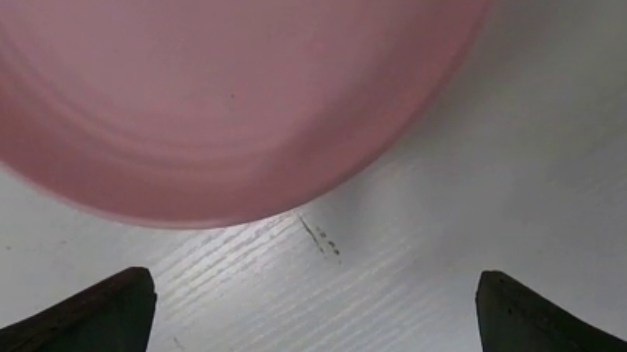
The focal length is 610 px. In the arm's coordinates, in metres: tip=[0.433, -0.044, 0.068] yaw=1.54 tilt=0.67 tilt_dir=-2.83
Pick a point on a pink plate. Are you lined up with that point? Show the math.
Pink plate: pixel (187, 31)
Spot straight below the gripper: (359, 229)
Offset right in the picture ≈ -0.055 m
Offset up in the picture ≈ 0.061 m
Picture right, in the arm's axes = (cos(yaw), sin(yaw)) = (cos(1.54), sin(1.54)) = (0.031, 1.000)
Picture up, in the arm's axes = (-sin(yaw), cos(yaw)) = (-1.000, 0.031)
Move = offset right × picture right + offset up × picture up = -0.055 × (0.031, 1.000) + 0.061 × (-1.000, 0.031) = (-0.063, -0.053) m
Target = tip + move = (0.433, -0.044) + (-0.063, -0.053) = (0.370, -0.097) m
Length of the move = √((-0.063)² + (-0.053)²) = 0.082 m
Lined up (within 0.02 m)? 0.082 ≥ 0.02, so no
